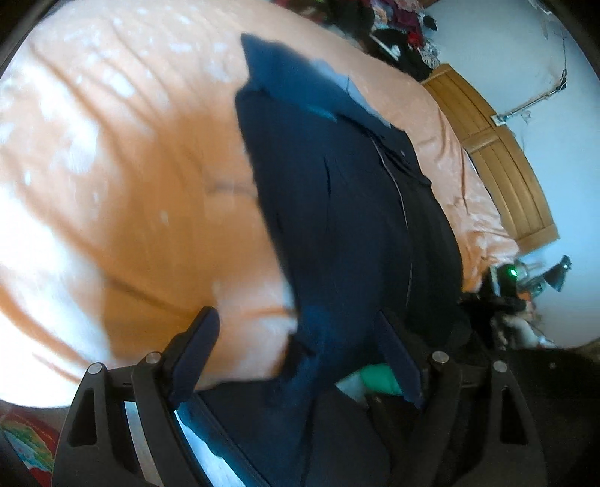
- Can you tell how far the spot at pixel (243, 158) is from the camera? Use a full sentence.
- Measured from the camera, the spot at pixel (243, 158) is 0.169 m away.
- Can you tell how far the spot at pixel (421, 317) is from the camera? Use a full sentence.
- Measured from the camera, the spot at pixel (421, 317) is 0.319 m away.
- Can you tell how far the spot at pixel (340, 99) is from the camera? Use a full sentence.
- Measured from the camera, the spot at pixel (340, 99) is 0.325 m away.
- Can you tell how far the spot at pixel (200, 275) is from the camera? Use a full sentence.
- Measured from the camera, the spot at pixel (200, 275) is 0.121 m away.
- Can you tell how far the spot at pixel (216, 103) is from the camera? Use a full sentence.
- Measured from the camera, the spot at pixel (216, 103) is 0.186 m away.
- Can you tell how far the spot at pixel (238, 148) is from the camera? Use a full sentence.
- Measured from the camera, the spot at pixel (238, 148) is 0.171 m away.
